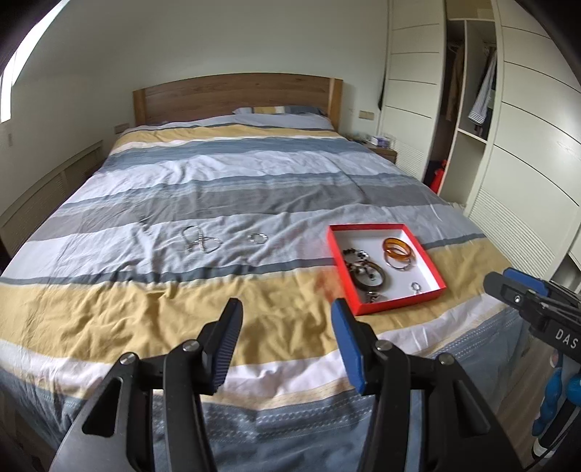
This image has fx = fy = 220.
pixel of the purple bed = Purple bed not found.
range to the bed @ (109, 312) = 0.289 meters.
